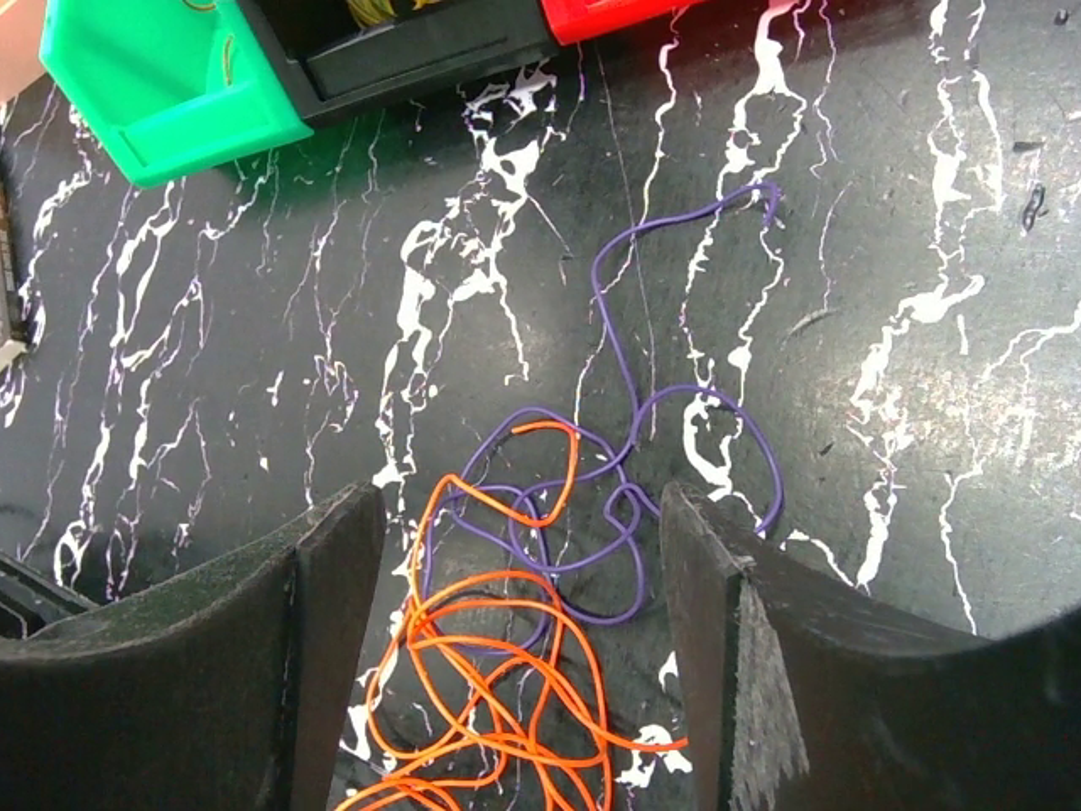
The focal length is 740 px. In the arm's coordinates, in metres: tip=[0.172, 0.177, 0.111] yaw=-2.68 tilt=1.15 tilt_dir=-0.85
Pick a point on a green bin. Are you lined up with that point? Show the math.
Green bin: pixel (157, 66)
Going straight down, the gripper lands at: (685, 523)
Offset right in the picture ~ -0.255 m
Offset up in the picture ~ 0.240 m
Picture right, in the arm's axes = (cos(yaw), sin(yaw)) = (cos(-2.68), sin(-2.68)) = (-0.895, -0.445)
Picture up, in the arm's axes = (-sin(yaw), cos(yaw)) = (0.445, -0.895)
Move = offset right * picture right + offset up * picture up = -0.255 * (-0.895, -0.445) + 0.240 * (0.445, -0.895) = (0.335, -0.101) m
Target = tip + move = (0.172, 0.177) + (0.335, -0.101) = (0.507, 0.076) m
Distance to move = sqrt(0.335**2 + (-0.101)**2) = 0.350 m
Lined up (within 0.02 m)? 0.350 >= 0.02, so no
